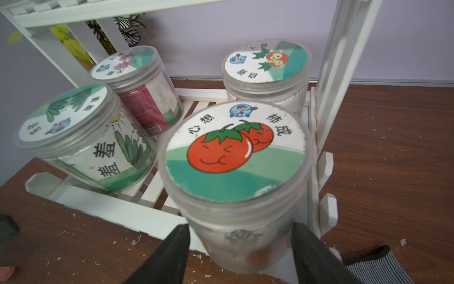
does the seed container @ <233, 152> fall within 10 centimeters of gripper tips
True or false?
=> true
